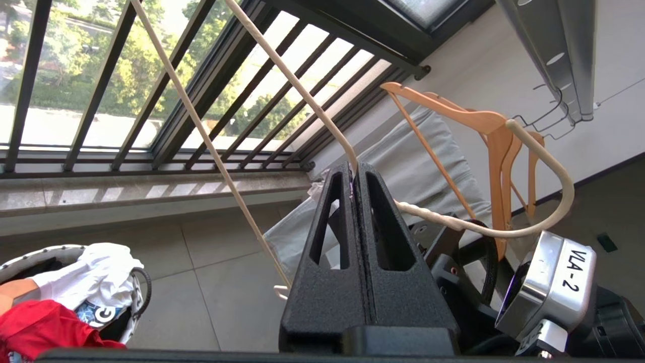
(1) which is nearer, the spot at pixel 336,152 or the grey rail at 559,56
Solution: The grey rail at 559,56 is in front.
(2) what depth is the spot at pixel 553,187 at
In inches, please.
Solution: That's 47.5 inches.
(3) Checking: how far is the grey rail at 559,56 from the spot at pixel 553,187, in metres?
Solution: Around 1.002 metres.
